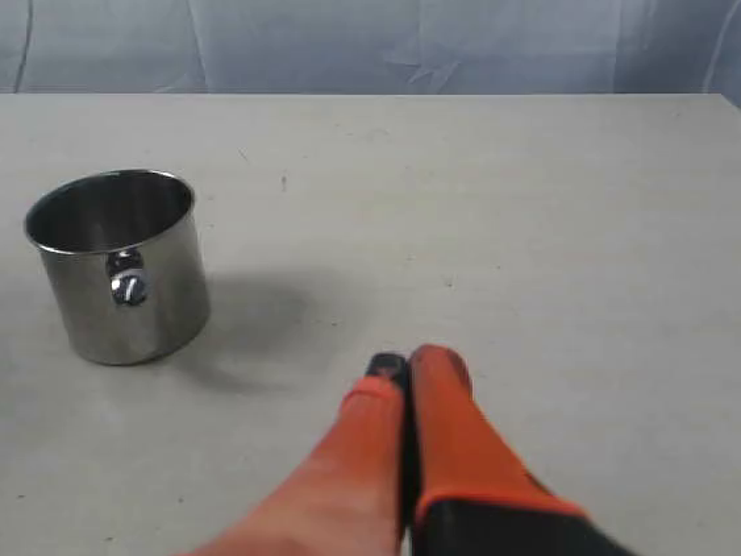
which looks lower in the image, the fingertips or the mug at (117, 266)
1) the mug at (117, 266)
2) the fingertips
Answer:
2
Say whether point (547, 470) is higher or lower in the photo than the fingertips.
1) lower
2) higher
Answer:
1
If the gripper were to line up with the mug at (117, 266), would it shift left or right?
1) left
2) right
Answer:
1
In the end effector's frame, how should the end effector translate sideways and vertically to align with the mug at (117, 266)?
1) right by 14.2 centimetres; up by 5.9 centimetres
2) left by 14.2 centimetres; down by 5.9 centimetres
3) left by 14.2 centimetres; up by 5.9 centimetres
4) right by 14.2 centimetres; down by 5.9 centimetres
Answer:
2
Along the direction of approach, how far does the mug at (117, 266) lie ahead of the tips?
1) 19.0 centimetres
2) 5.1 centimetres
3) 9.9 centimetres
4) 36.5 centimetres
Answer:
1
